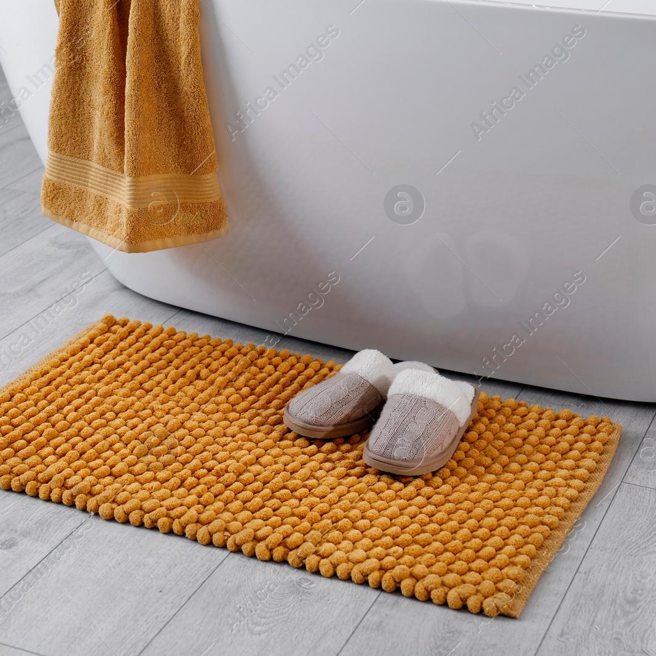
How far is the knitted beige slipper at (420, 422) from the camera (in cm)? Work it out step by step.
Edges: (441, 375), (399, 474)
Actual size parallel to the image plane ≈ 14.8 cm
Size in pixels = √((441 − 399)² + (474 − 375)²) = 108 px
Focal length ≈ 960 px
Depth = focal length × actual size / size in pixels = 960 × 14.8 / 108 = 131.6 cm
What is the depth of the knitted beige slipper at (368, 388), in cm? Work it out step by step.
Edges: (284, 420), (436, 372)
Actual size parallel to the image plane ≈ 23.3 cm
Size in pixels = √((436 − 284)² + (420 − 372)²) = 159 px
Depth = focal length × actual size / size in pixels = 960 × 23.3 / 159 = 140.7 cm
